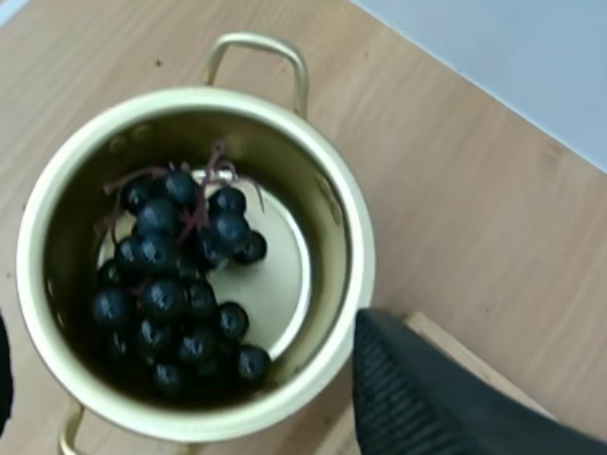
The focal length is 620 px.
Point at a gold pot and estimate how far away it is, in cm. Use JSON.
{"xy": [308, 290], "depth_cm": 34.0}
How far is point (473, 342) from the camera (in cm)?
34.8
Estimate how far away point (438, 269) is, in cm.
36.2
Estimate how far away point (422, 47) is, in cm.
41.0
